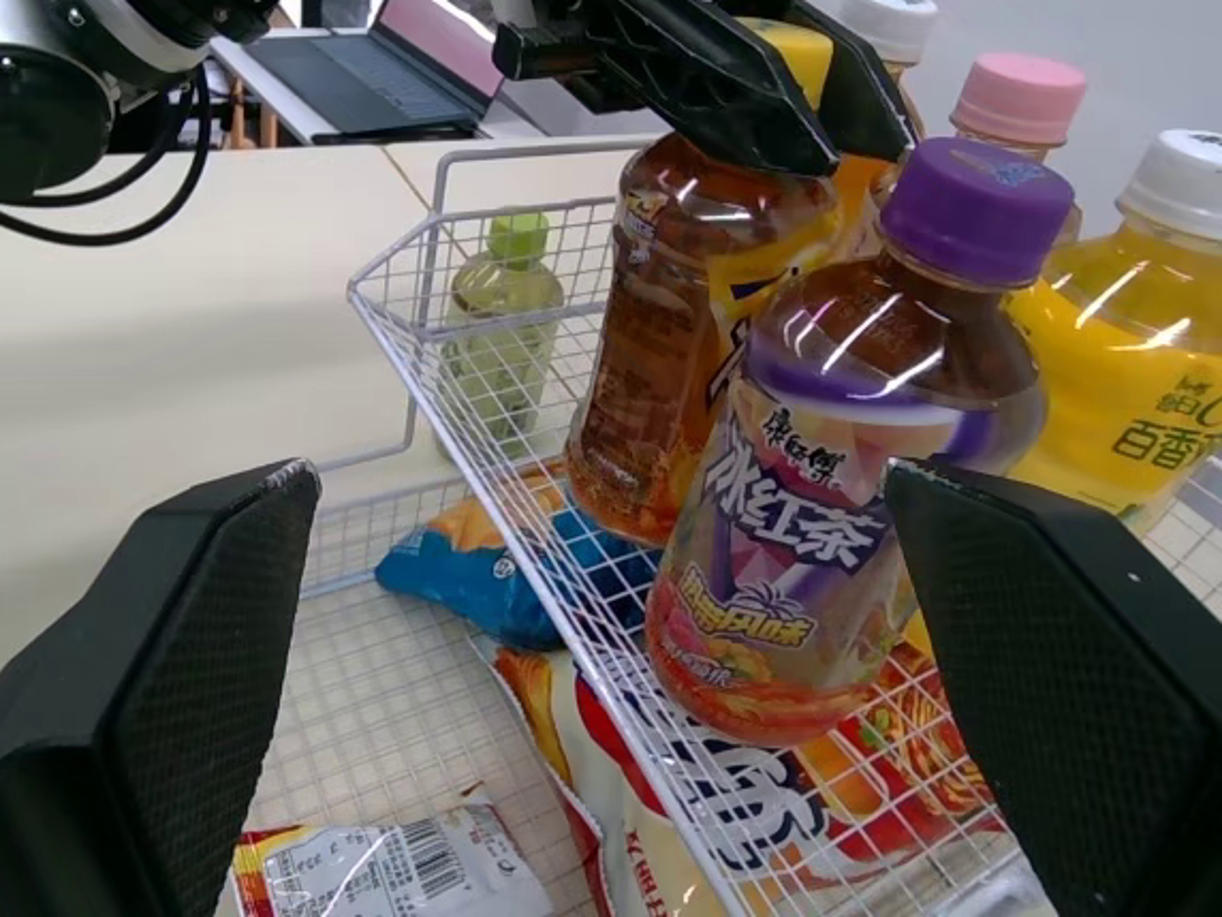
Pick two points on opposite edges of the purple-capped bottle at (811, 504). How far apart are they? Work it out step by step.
Actual size ≈ 14.8 cm
Edges: (680, 701), (1039, 164)
Apparent size = √((1039 - 680)² + (701 - 164)²) = 646 px
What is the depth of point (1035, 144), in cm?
21.6
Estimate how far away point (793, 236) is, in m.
0.206
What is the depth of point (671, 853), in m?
0.264
